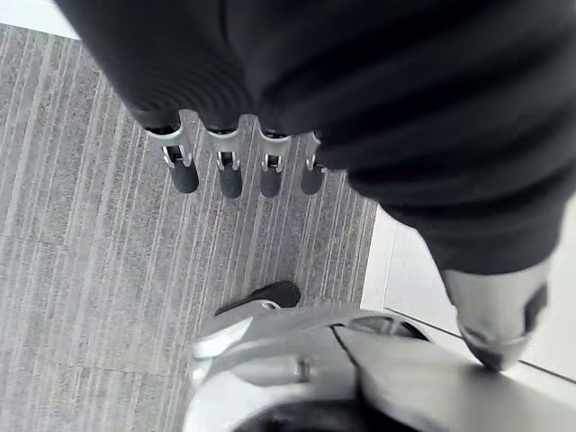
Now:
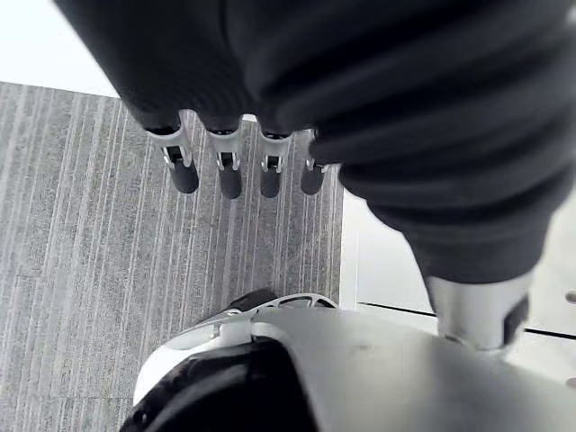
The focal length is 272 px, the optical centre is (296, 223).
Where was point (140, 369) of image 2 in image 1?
[157, 347]
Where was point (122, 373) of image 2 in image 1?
[139, 349]
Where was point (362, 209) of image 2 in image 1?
hidden
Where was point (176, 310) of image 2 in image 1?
[197, 292]
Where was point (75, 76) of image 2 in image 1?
hidden
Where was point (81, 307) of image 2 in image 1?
[102, 279]
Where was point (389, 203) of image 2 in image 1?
on the gripper
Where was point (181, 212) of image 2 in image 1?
[209, 192]
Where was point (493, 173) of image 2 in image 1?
on the gripper
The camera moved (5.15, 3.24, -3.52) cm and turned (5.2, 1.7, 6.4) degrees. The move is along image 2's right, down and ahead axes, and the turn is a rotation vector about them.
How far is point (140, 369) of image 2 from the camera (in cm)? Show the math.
Same point in image 1: (157, 347)
Lens distortion: small
Without the rotation = (157, 347) rotated by (-5.2, -1.7, -6.4) degrees = (156, 397)
Parallax in y = 397 - 369 = 28 px
Pixels from centre = 397 - 223 = 174 px
Depth = (focal length * move down - pixels from centre * move ahead) / parallax = (272 * 3.24 - 174 * (-3.52)) / 28 = (881.28 - (-612.48)) / 28 = 1493.76 / 28 = 53.3 cm
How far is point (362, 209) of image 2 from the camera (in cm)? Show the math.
Same point in image 1: hidden, so can't triangulate
Depth by eye ≈ 58.5 cm
